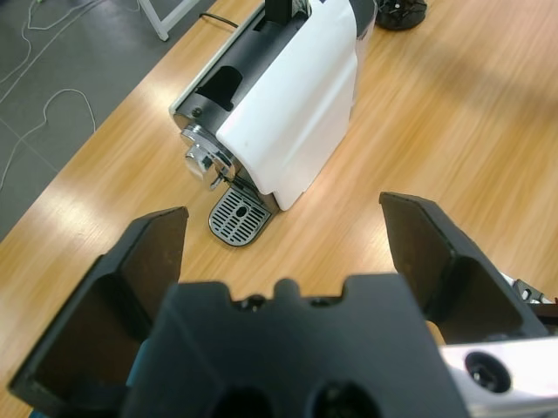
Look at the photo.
Is the gap between the camera and pixel x=472, y=185 smaller than 70 centimetres? Answer yes or no.
yes

What's the difference between how far pixel x=133, y=205 is and how far pixel x=127, y=312 is from the camera? I need it in centimetres.
37.6

Report the depth value at pixel x=313, y=56. I need it in centimetres.
24.0

Note to self: check how much farther pixel x=24, y=37 is from the camera than pixel x=307, y=69. I need it in centimetres.
157.7

Could you tell me how far apart pixel x=472, y=185 and pixel x=313, y=56 really are? I need it in centimetres.
31.2

Please tell me the depth of pixel x=41, y=34 as seen from the camera. I need it in centimetres.
179.8

